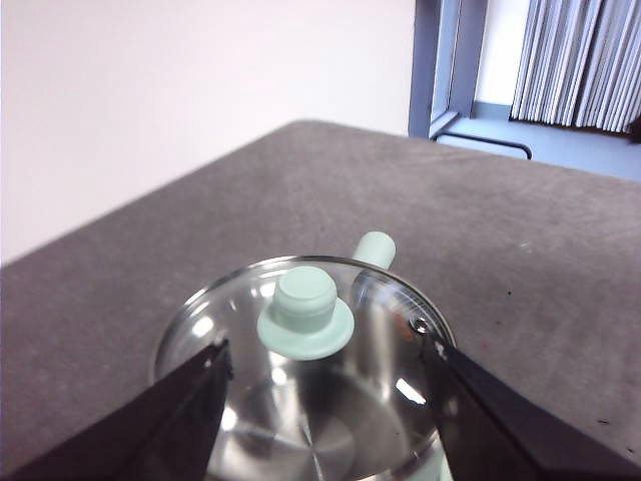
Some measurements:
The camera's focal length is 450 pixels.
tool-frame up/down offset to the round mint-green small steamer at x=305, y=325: down 4.3 cm
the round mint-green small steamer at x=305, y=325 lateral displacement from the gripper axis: left 1.2 cm
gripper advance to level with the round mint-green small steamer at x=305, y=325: 8.5 cm
